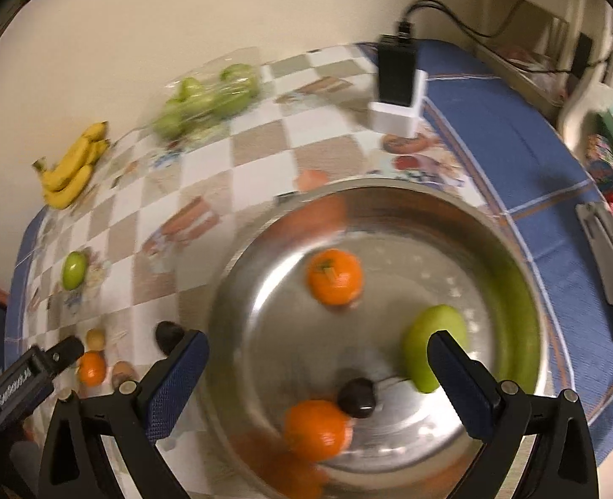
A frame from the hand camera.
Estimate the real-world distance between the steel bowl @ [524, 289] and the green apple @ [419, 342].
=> approx 85 millimetres
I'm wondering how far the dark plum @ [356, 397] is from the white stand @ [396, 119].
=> My estimate is 238 millimetres.
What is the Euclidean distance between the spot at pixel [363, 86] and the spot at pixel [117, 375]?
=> Estimated: 443 millimetres.
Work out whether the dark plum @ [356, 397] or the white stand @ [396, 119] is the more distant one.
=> Looks like the white stand.
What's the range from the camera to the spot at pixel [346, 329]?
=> 170 millimetres or so.
